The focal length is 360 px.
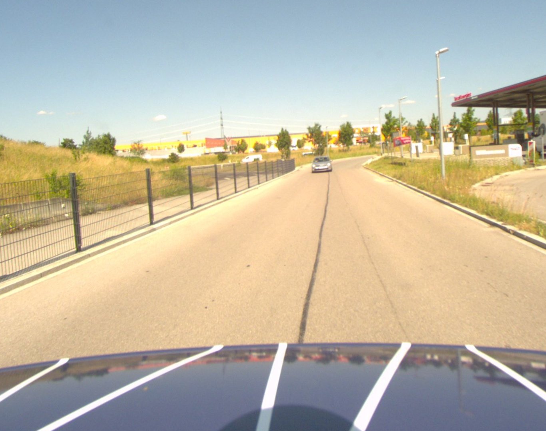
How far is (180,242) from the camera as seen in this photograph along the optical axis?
25.6ft

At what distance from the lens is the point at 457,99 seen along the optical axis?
4587 cm

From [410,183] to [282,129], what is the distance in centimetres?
4077

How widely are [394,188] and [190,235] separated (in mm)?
10698

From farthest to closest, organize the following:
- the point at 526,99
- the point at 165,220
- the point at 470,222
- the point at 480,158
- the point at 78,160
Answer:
the point at 526,99 > the point at 78,160 > the point at 480,158 > the point at 165,220 > the point at 470,222

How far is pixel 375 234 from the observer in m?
7.56

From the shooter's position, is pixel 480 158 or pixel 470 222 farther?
pixel 480 158

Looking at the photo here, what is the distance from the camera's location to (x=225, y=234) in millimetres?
8271

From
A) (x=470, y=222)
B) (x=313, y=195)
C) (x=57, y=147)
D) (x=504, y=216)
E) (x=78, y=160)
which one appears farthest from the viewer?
(x=57, y=147)

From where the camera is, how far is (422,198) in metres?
12.6

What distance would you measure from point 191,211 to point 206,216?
1.81 ft

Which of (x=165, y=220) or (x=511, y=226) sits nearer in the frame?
(x=511, y=226)

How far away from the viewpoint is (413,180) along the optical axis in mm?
15262

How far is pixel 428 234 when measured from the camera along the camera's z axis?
7404mm

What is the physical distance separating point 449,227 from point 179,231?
6118mm

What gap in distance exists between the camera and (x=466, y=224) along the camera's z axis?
26.8ft

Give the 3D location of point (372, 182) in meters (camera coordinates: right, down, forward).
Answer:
(5.47, -1.87, 19.75)

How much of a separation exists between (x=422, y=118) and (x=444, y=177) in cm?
5654

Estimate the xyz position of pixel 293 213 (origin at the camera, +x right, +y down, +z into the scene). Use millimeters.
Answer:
(625, -88, 10776)

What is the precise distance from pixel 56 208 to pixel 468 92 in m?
45.8

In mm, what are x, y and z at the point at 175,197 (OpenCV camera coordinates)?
(-5294, -1041, 20298)

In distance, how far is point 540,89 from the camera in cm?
3457

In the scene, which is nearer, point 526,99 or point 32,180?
point 32,180
